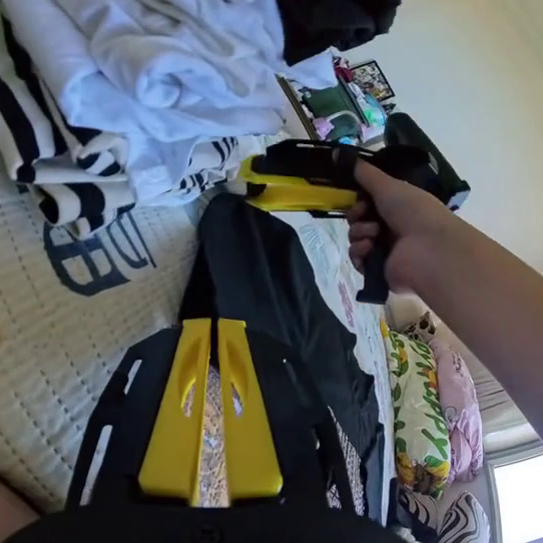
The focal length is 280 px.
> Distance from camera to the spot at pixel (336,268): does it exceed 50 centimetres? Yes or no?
Yes.
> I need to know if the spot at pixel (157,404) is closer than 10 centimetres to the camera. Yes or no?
Yes.
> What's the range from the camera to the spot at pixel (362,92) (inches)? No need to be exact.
70 inches.
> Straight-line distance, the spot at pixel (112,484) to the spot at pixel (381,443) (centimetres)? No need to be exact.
77 centimetres.
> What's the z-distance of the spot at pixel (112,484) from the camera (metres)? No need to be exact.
0.05 metres.
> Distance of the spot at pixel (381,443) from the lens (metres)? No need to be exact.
0.62 metres.
